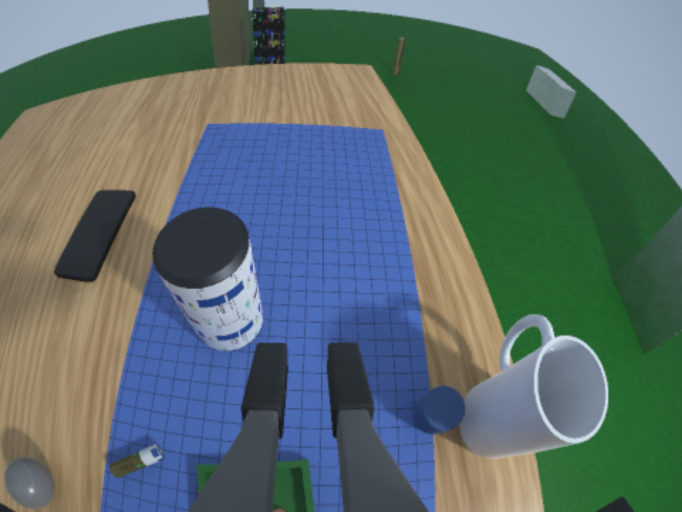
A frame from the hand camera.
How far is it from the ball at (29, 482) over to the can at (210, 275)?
24.5 centimeters

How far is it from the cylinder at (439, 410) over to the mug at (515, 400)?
6.9 centimeters

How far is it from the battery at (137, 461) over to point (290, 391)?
14.6 centimeters

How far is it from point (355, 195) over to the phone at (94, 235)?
32.9 centimeters

